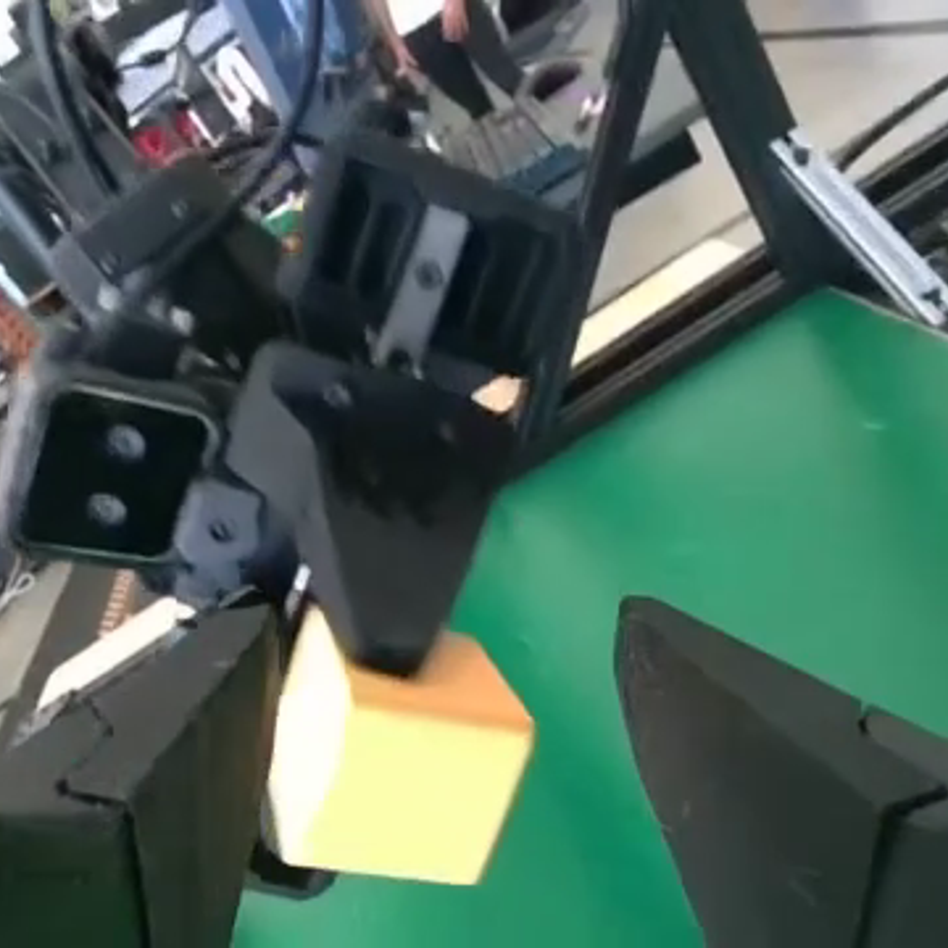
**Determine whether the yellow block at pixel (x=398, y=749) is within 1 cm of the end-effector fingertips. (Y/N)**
N

